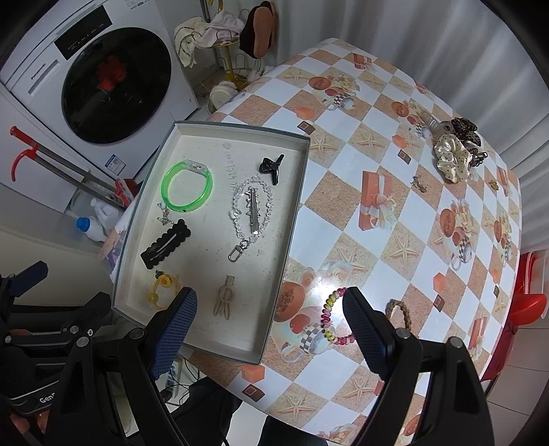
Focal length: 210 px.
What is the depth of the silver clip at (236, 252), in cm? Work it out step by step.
Real size ≈ 3.4 cm
Opposite edges: (229, 260), (247, 240)
Apparent size = √((247 - 229)² + (260 - 240)²) = 27 px
Depth = focal length · real size / apparent size = 210 · 3.4 / 27 = 26.4 cm
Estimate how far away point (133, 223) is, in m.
0.245
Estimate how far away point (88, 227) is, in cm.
63.9
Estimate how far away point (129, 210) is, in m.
0.286
